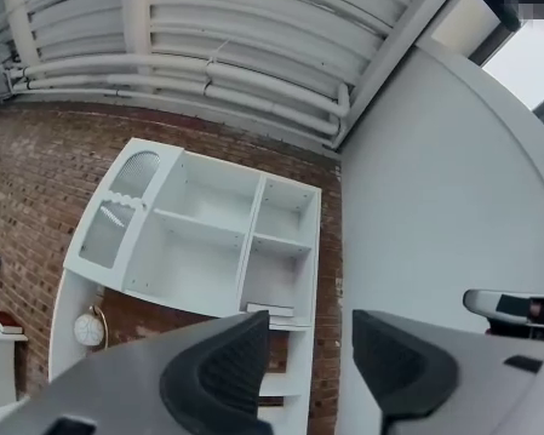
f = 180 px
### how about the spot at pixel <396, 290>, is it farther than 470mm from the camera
Yep.

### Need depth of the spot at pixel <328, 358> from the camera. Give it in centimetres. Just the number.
83

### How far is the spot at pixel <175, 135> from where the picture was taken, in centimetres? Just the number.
131

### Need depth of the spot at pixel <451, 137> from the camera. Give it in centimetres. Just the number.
48

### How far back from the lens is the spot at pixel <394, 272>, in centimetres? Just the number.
66

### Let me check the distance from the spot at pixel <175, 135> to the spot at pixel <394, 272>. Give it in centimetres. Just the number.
167

